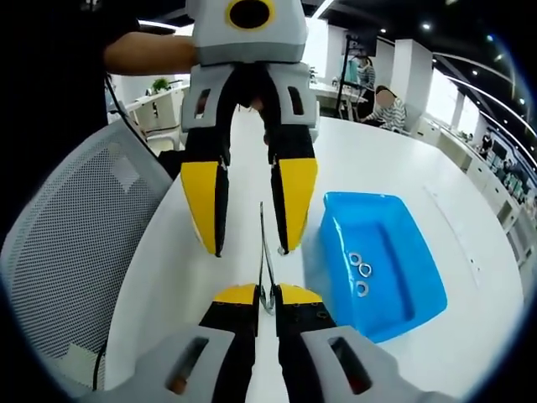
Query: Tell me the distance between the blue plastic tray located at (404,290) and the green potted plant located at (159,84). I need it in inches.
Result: Best guess: 160.5 in.
